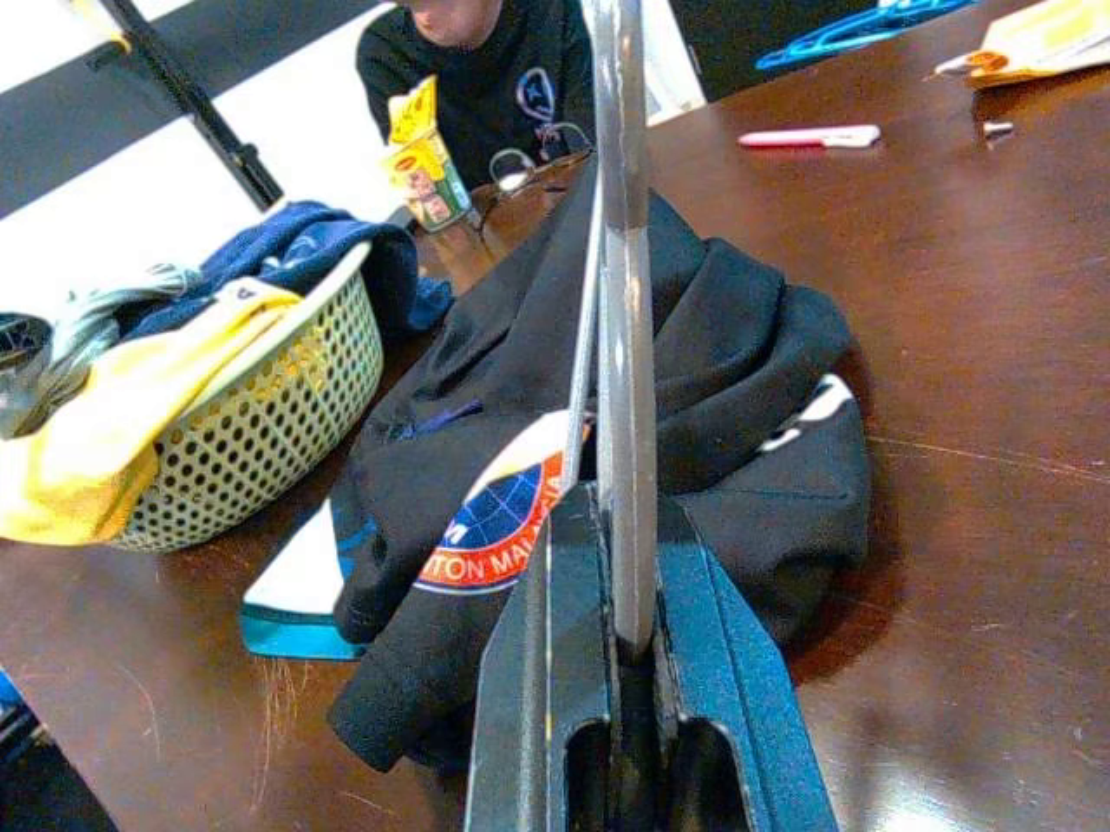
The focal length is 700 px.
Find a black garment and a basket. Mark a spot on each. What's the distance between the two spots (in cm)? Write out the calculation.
Black garment: pixel (495, 103), depth: about 105.0 cm
Basket: pixel (299, 389), depth: about 40.4 cm
Offset in the image plane: about 45.0 cm
Depth offset = 105.0 - 40.4 = 64.6 cm
Straight-line distance = sqrt(offset in the image plane^2 + depth offset^2) = sqrt(45.0^2 + 64.6^2) = 78.7 cm
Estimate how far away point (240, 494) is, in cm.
38.9
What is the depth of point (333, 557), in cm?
32.0
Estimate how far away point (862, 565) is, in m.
0.198
